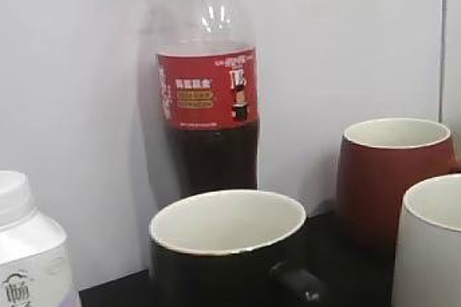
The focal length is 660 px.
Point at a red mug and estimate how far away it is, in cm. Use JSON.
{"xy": [387, 156], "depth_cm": 45.6}
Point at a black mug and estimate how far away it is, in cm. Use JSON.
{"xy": [236, 290], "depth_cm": 30.9}
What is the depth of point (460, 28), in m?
0.607
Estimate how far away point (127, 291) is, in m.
0.446
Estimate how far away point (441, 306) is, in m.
0.327
